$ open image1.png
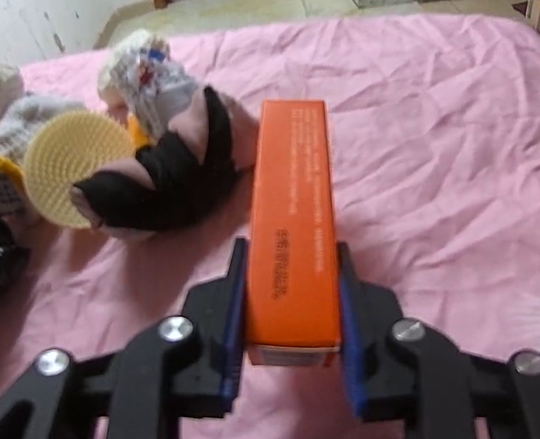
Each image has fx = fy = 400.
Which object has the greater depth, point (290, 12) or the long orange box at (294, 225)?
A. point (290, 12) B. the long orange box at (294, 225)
A
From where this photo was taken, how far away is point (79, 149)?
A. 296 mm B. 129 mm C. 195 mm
C
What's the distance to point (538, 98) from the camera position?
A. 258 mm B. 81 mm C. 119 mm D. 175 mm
D
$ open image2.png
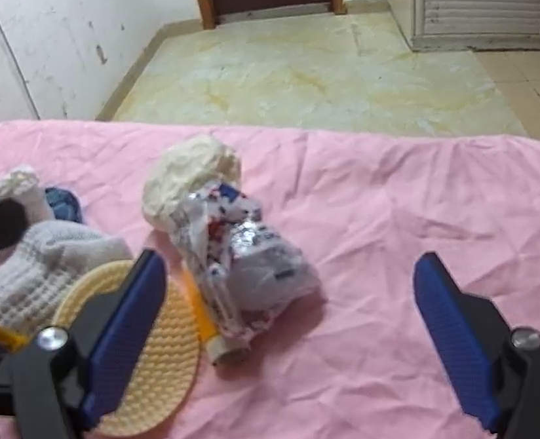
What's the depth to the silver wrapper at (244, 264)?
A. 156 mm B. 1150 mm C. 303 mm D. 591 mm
A
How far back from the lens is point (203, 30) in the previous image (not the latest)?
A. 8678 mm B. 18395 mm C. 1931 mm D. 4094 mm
C
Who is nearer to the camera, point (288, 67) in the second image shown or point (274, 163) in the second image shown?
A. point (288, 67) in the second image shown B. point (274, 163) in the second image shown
B
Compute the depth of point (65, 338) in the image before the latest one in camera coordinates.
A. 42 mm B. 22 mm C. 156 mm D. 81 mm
C
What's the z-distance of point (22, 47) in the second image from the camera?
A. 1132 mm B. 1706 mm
A
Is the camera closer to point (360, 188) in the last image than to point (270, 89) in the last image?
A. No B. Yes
B
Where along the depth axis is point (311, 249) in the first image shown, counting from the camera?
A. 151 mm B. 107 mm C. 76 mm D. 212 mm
B
